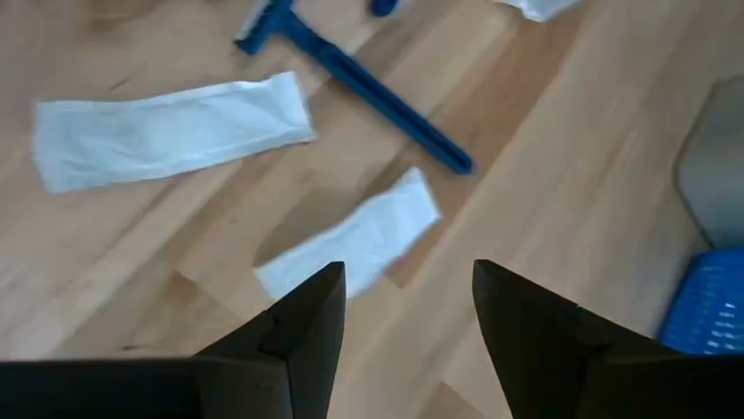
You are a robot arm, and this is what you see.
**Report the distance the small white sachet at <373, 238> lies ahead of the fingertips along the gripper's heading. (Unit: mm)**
50

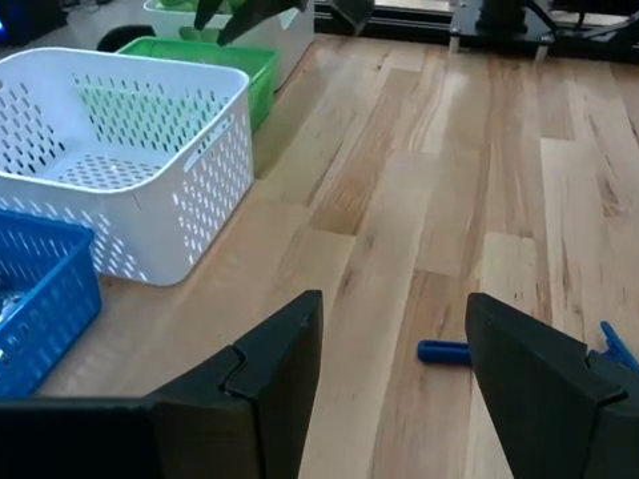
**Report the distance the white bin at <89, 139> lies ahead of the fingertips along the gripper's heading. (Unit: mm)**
289

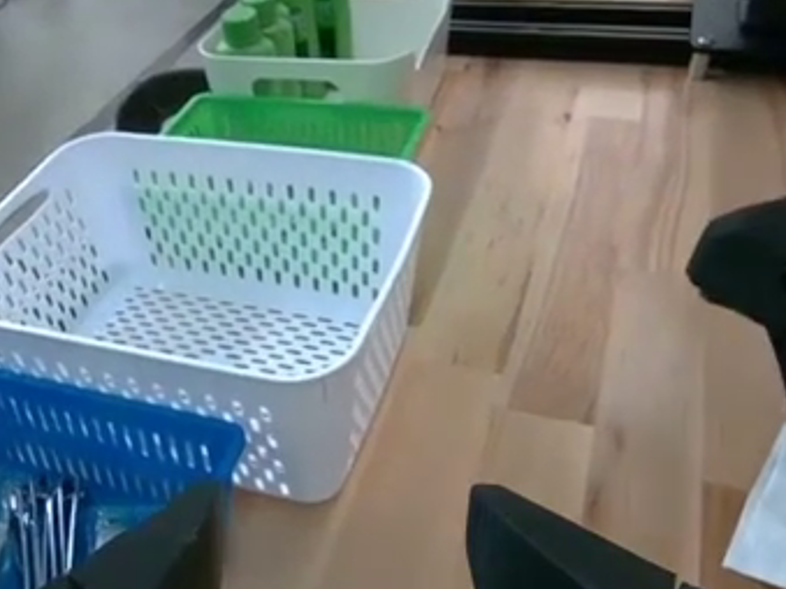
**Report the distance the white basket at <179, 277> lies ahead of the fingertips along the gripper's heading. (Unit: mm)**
329

